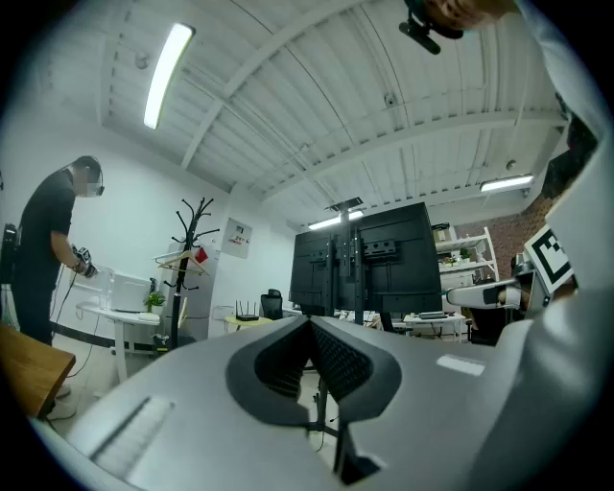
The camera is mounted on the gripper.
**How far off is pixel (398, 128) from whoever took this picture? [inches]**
49.6 inches

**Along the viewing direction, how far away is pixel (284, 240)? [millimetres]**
3324 millimetres

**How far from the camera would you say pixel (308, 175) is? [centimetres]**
205.7 centimetres

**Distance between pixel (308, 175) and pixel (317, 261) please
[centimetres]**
150.6 centimetres

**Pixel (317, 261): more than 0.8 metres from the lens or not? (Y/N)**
Y

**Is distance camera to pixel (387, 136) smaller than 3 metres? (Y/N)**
Y

